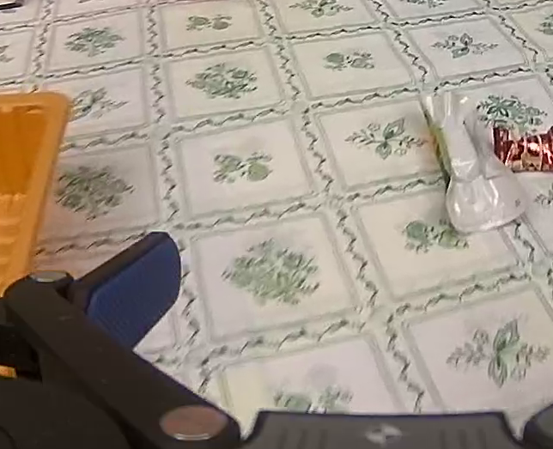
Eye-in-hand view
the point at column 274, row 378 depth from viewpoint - 324 mm.
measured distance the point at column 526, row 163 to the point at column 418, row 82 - 111 mm.
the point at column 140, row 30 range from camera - 527 mm.
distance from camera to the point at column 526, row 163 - 403 mm.
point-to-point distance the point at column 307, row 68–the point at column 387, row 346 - 240 mm.
